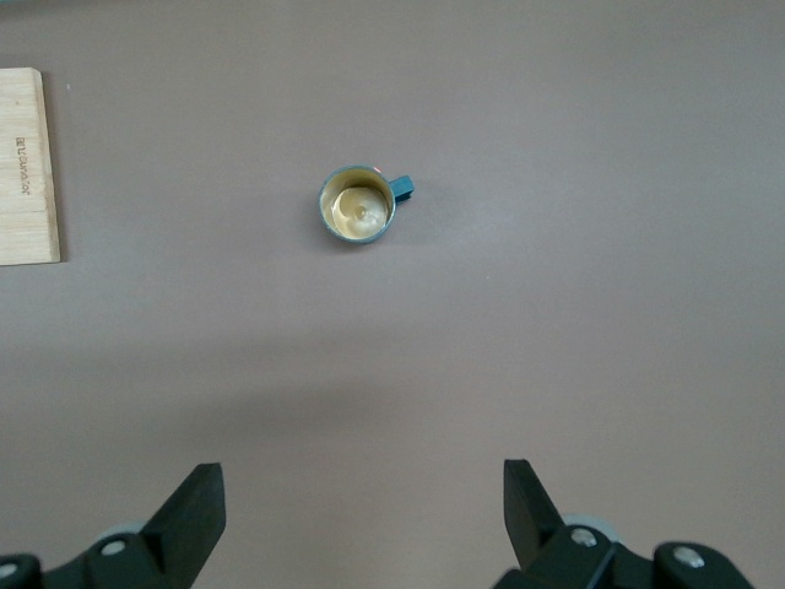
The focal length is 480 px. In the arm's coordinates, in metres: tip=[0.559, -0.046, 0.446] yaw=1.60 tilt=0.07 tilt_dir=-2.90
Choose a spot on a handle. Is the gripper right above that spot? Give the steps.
Handle: pixel (401, 187)
Going straight down, the gripper lands at: (389, 326)
Offset right in the image ≈ 0.018 m
Offset up in the image ≈ 0.169 m
Image right, in the arm's axes = (cos(yaw), sin(yaw)) = (cos(1.60), sin(1.60)) = (-0.029, 1.000)
Image up, in the arm's axes = (-sin(yaw), cos(yaw)) = (-1.000, -0.029)
Move = offset right × image right + offset up × image up = 0.018 × (-0.029, 1.000) + 0.169 × (-1.000, -0.029) = (-0.170, 0.013) m
Target = tip + move = (0.559, -0.046) + (-0.170, 0.013) = (0.389, -0.033) m
Distance to move = √((-0.170)² + 0.013²) = 0.170 m
Lined up (within 0.02 m)? 0.170 ≥ 0.02, so no
